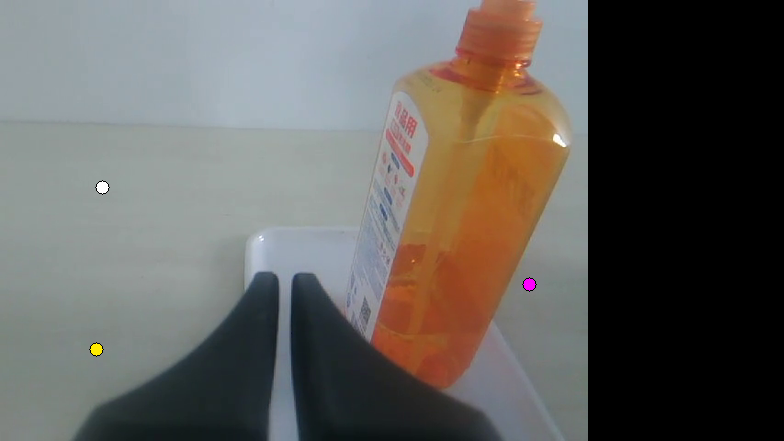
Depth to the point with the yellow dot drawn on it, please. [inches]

Close to 12.9 in.

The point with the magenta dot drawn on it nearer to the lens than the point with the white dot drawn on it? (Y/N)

Y

